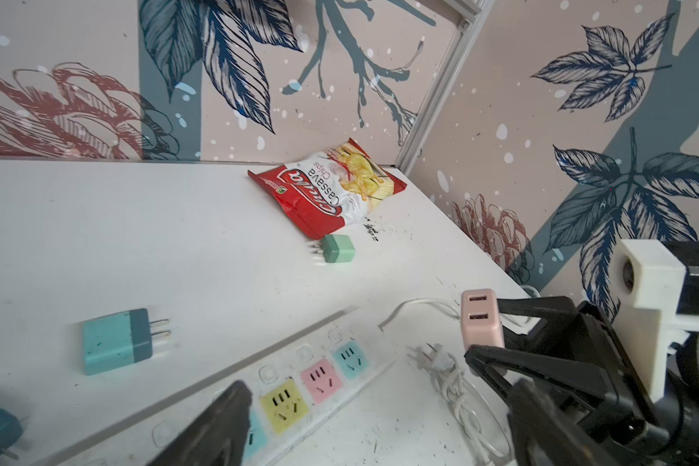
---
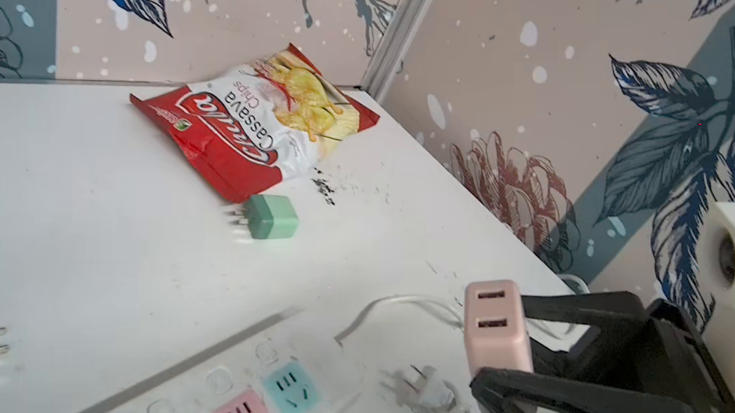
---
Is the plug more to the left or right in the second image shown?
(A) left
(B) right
B
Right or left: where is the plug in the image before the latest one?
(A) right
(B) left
A
